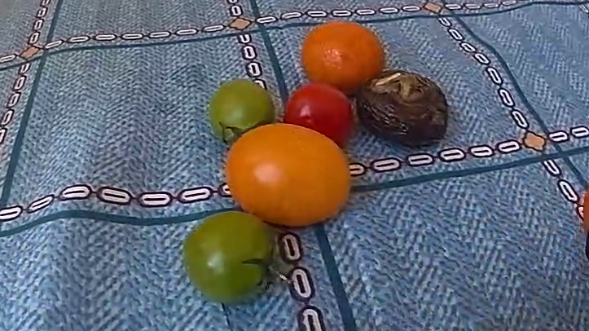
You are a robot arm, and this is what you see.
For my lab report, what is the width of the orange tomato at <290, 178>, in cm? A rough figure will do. 4 cm.
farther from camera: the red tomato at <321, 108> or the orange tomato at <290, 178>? The red tomato.
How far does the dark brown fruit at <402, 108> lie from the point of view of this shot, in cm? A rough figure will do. 19 cm.
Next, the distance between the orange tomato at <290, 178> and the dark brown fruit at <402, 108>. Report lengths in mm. 66 mm.
